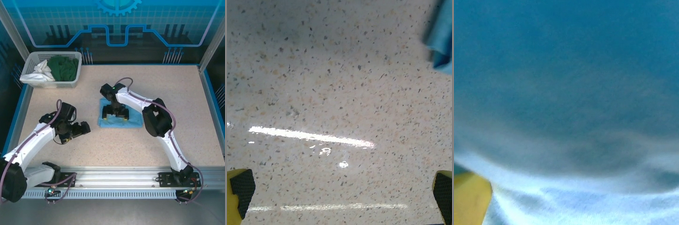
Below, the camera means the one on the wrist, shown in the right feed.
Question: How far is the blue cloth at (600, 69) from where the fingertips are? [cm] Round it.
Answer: approx. 5 centimetres

